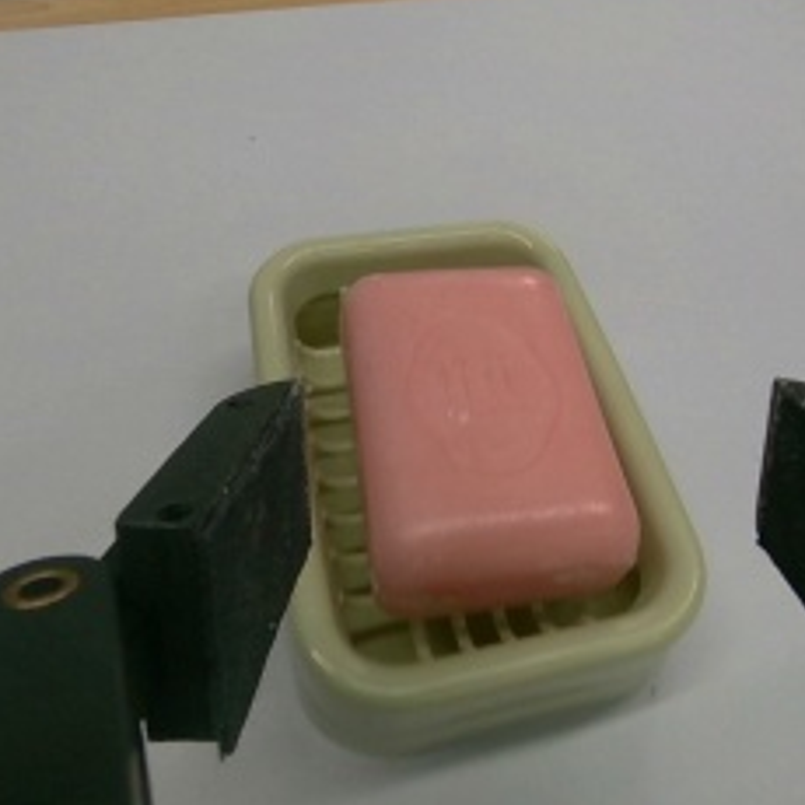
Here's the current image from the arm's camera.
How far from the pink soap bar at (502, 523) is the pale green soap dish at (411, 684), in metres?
0.034 metres or so.
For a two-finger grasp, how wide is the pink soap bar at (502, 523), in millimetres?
It's about 51 millimetres across.
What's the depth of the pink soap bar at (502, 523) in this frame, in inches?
Looks like 5.8 inches.
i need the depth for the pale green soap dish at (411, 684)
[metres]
About 0.136 metres.
